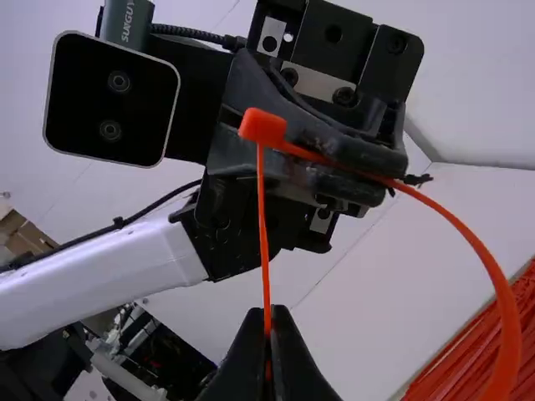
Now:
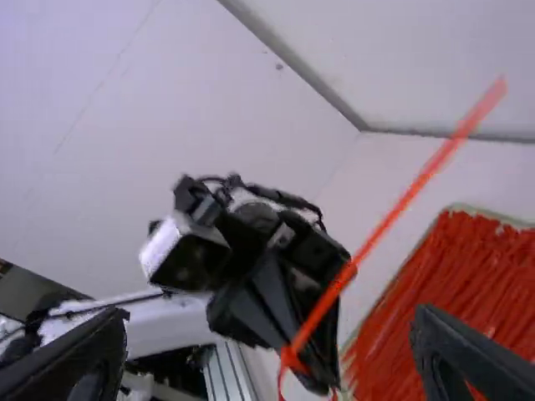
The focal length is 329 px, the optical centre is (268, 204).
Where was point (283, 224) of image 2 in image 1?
moved
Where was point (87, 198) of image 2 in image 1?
[135, 188]
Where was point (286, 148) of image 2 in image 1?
hidden
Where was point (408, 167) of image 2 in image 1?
[489, 203]
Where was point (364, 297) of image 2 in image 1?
[417, 348]
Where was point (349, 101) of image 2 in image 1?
[424, 126]
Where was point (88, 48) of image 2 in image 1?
hidden
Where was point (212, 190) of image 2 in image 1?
moved
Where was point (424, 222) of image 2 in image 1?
[508, 267]
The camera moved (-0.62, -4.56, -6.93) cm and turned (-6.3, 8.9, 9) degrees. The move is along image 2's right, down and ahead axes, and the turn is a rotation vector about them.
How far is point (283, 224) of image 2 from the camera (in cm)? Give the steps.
In image 1: it moved, so can't triangulate
Depth ≈ 22.9 cm
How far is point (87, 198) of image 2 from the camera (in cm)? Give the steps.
In image 1: (135, 188)
Lens distortion: small
With the camera's turn undone = (135, 188) rotated by (6.3, -8.9, -9) degrees = (66, 176)
Shift in y = 176 − 198 = -22 px
Pixels from centre = 176 − 204 = -28 px
Depth = (focal length × move down − pixels from centre × move ahead) ÷ shift = (329 × (-4.56) − (-28) × (-6.93)) ÷ (-22) = (-1500.24 − 194.04) ÷ (-22) = -1694.28 ÷ (-22) = 77.0 cm
